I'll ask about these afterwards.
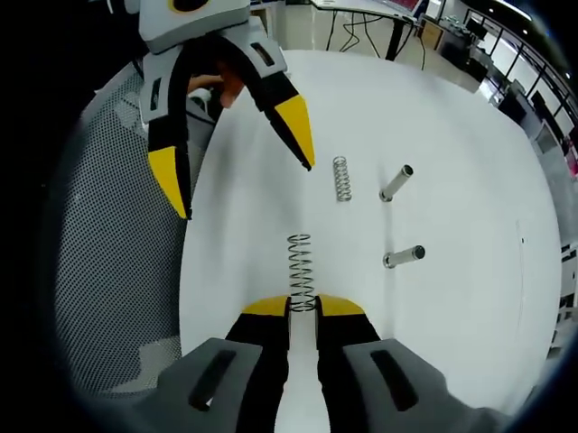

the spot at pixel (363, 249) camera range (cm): 18
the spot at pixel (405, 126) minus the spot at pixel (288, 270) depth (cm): 7
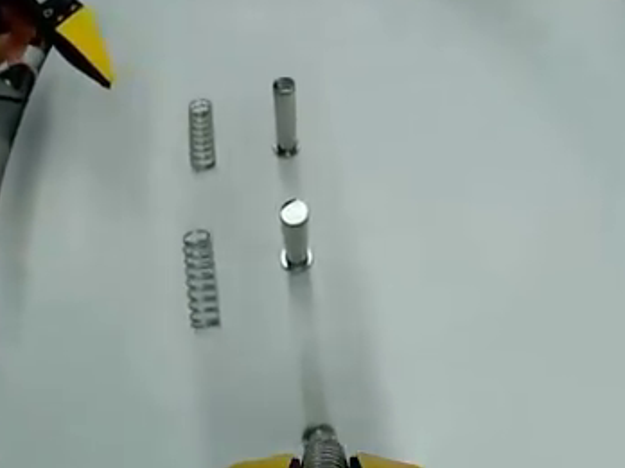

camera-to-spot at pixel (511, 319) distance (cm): 20
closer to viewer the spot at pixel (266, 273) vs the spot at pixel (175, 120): spot at pixel (266, 273)
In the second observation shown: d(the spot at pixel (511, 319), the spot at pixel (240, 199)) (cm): 17
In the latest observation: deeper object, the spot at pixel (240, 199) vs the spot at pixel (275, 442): spot at pixel (240, 199)
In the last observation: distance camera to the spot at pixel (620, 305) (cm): 20
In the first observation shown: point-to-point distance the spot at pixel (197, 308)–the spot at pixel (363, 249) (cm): 18
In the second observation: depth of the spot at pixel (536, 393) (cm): 18
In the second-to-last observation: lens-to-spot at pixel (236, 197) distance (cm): 21
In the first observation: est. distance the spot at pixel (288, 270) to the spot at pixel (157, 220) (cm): 17
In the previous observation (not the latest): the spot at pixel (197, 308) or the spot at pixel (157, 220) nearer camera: spot at pixel (197, 308)
